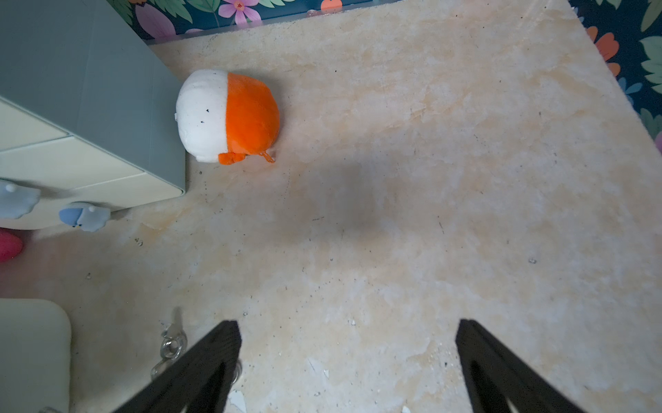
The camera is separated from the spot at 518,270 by 21.7 centimetres.
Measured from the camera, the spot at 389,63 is 29.6 centimetres away.
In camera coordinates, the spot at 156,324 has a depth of 22.0 centimetres.
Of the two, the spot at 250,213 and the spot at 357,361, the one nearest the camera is the spot at 357,361.
